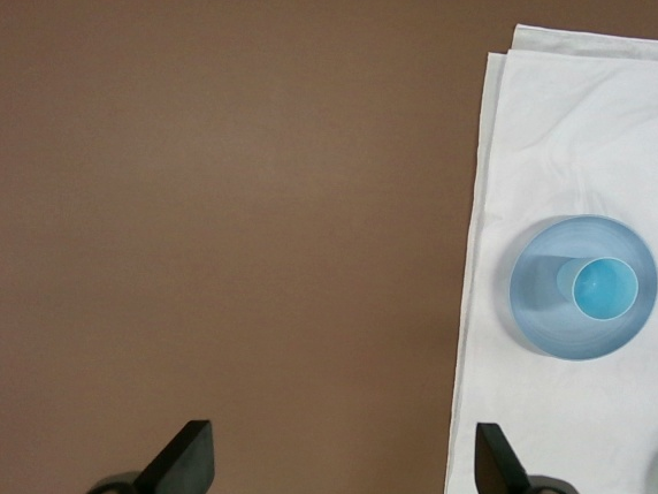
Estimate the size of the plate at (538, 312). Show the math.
Physical size ≈ 19.7 cm
Edge pixels: (510, 287), (657, 287)
Size in pixels = 657 - 510 = 147 px
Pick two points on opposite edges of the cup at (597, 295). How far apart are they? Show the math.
Physical size ≈ 8.0 cm
Edge pixels: (597, 258), (597, 319)
Size in pixels = 319 - 258 = 61 px
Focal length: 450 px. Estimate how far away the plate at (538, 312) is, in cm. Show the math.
Distance from the camera = focal length * physical size / size in pixels = 450 * 19.7 / 147 = 60.3 cm
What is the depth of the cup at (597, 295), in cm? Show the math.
Distance from the camera = focal length * physical size / size in pixels = 450 * 8.0 / 61 = 59.0 cm
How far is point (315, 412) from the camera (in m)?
0.657
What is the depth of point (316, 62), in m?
0.581
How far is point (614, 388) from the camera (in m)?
0.634
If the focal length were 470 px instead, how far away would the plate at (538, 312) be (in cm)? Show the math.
Distance from the camera = focal length * physical size / size in pixels = 470 * 19.7 / 147 = 63.0 cm
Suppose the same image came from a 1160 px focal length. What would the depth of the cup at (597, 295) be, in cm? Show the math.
Distance from the camera = focal length * physical size / size in pixels = 1160 * 8.0 / 61 = 152.1 cm
